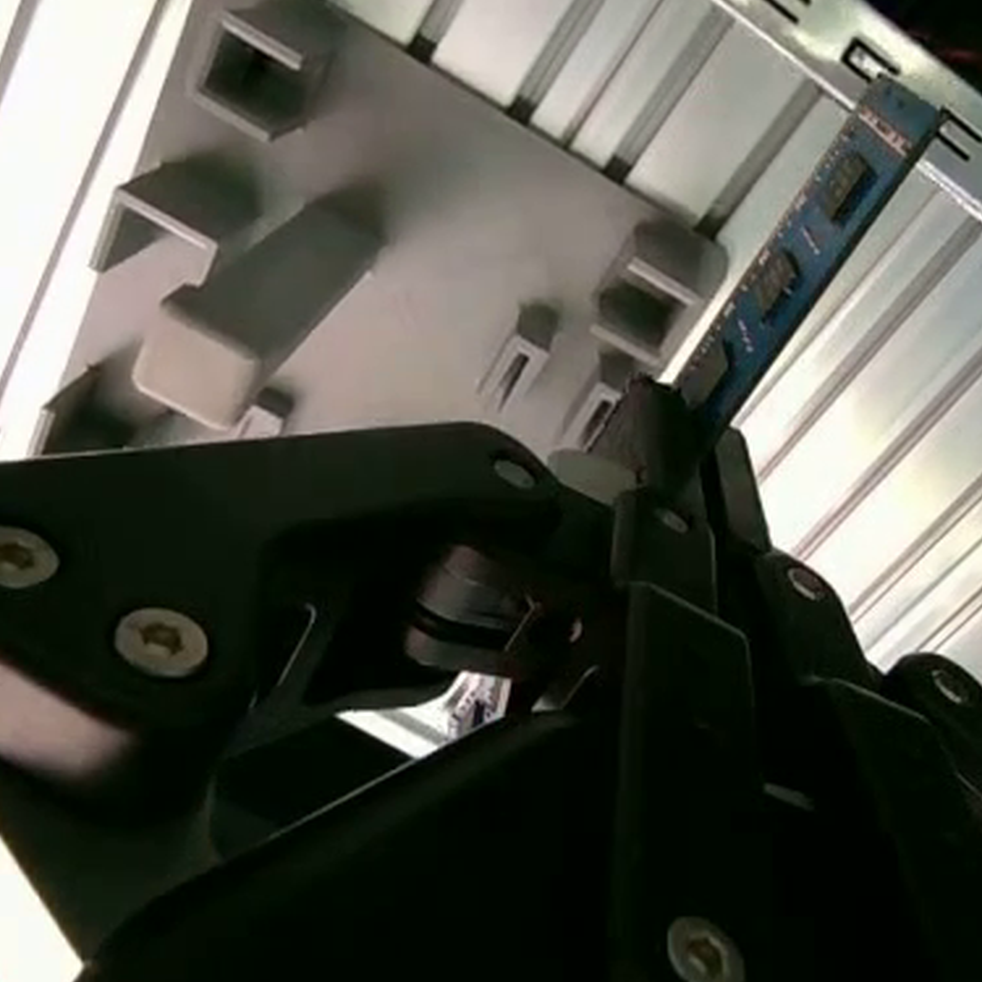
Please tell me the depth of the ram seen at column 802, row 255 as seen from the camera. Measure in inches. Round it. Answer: 6
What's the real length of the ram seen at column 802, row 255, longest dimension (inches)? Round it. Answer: 2
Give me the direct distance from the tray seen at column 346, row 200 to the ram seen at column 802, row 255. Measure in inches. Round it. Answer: 11
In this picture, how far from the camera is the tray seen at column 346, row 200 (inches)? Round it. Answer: 15
